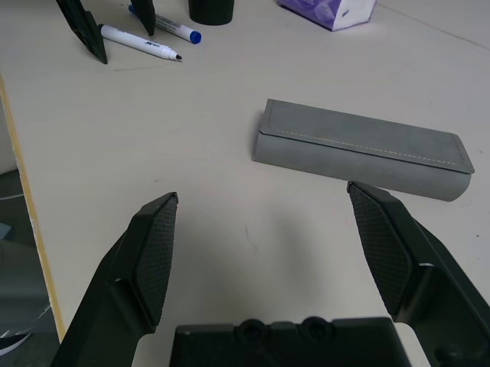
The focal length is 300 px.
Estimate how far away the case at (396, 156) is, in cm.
21.4
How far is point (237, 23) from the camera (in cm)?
43.0
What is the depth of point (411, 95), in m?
0.333
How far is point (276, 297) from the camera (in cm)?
16.6
